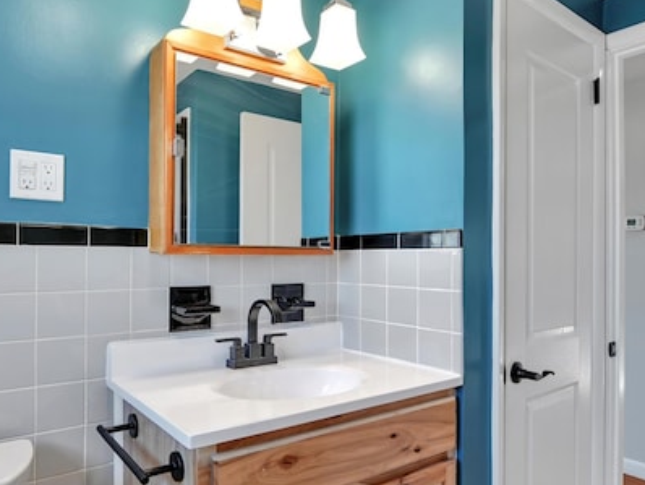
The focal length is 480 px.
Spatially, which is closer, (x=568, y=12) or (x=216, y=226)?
(x=216, y=226)

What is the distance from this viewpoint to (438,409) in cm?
134

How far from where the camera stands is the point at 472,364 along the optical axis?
1449 millimetres

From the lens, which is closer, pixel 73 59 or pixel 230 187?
pixel 73 59

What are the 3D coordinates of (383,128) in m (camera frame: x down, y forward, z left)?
(-0.38, 1.66, -0.19)

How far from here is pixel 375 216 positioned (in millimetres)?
1671

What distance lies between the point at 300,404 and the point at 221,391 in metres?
0.27

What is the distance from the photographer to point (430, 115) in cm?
152

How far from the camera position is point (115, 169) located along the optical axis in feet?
4.21

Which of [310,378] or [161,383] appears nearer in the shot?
[161,383]

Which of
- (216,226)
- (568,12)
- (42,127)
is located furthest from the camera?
(568,12)

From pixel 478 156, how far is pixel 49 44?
4.05ft

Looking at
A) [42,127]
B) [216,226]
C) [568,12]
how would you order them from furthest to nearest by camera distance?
[568,12] > [216,226] > [42,127]

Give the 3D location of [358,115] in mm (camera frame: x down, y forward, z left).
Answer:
(-448, 1741, -119)

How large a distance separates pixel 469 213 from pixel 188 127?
0.85 meters

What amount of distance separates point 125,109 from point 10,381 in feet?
2.57

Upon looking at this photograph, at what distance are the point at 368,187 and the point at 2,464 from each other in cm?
131

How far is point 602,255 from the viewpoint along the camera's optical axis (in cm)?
199

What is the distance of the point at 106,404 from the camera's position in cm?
123

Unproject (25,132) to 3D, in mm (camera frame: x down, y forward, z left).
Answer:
(-280, 1132, 757)

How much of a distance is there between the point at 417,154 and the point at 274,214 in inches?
19.3

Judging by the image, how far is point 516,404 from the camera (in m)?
1.57

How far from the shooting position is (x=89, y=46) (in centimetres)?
125
